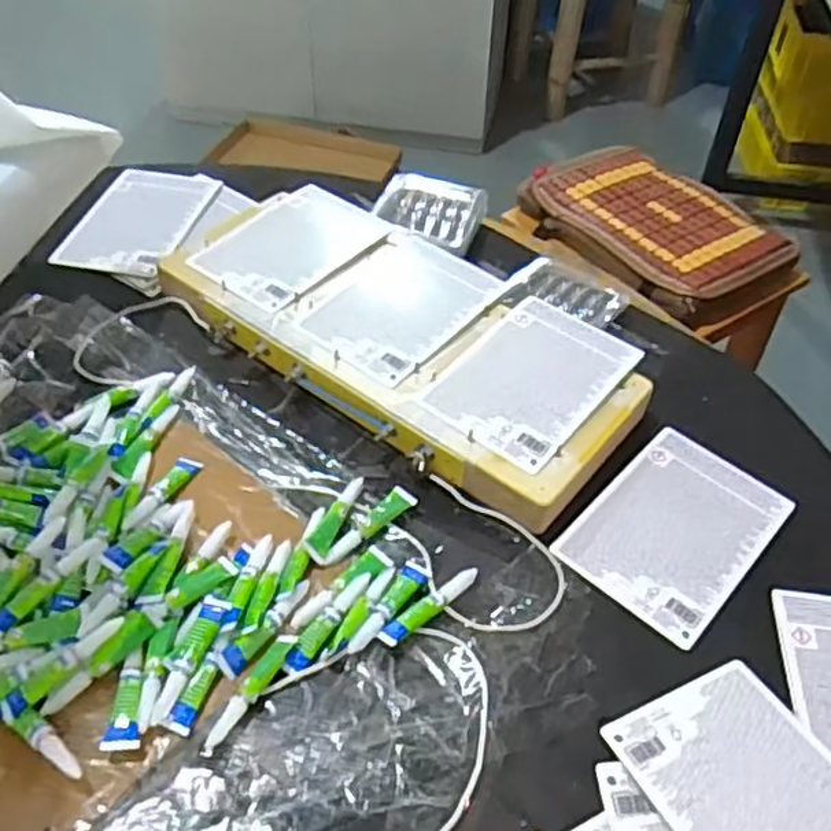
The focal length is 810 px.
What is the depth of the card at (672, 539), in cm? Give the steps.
Endpoints: (727, 460), (620, 606)
Real size ≈ 13.6 cm
Apparent size = √((727 − 620)² + (606 − 460)²) = 181 px
Distance from the camera = focal length × real size ÷ apparent size = 810 × 13.6 ÷ 181 = 60.9 cm
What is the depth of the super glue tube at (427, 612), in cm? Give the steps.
Endpoints: (382, 643), (475, 568)
Real size ≈ 8.1 cm
Apparent size = √((475 − 382)² + (643 − 568)²) = 119 px
Distance from the camera = focal length × real size ÷ apparent size = 810 × 8.1 ÷ 119 = 55.1 cm
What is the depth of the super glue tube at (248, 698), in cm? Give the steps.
Endpoints: (292, 634), (201, 754)
Real size ≈ 9.5 cm
Apparent size = √((292 − 201)² + (754 − 634)²) = 151 px
Distance from the camera = focal length × real size ÷ apparent size = 810 × 9.5 ÷ 151 = 51.0 cm
